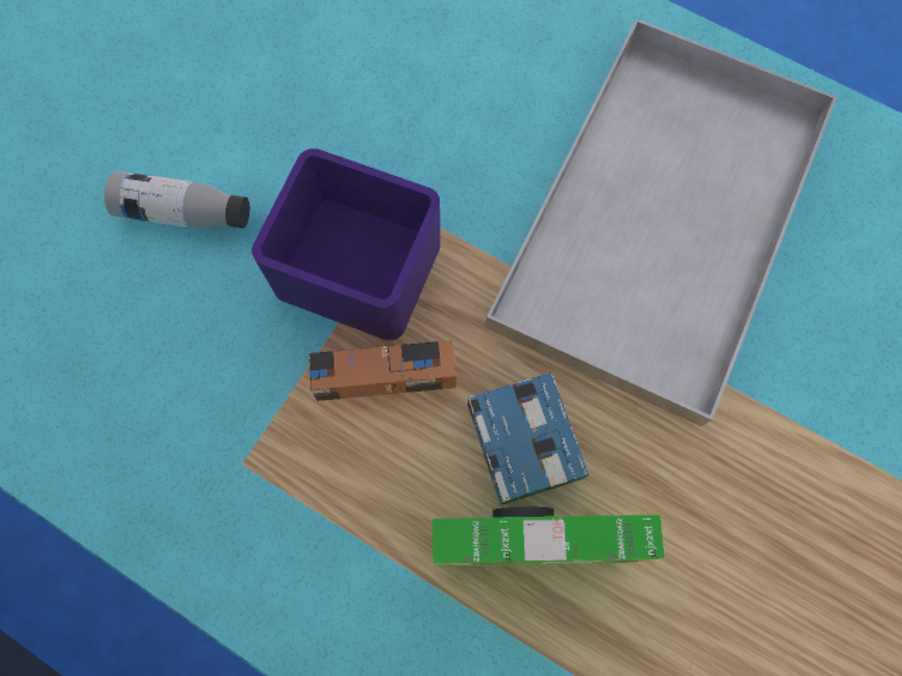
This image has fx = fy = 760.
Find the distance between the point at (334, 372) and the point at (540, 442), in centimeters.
roughly 19 cm
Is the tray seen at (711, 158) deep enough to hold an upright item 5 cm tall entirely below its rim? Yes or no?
no
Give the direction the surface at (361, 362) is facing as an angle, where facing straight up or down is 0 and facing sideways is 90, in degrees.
roughly 0°
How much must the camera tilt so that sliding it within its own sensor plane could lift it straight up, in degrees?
roughly 72°
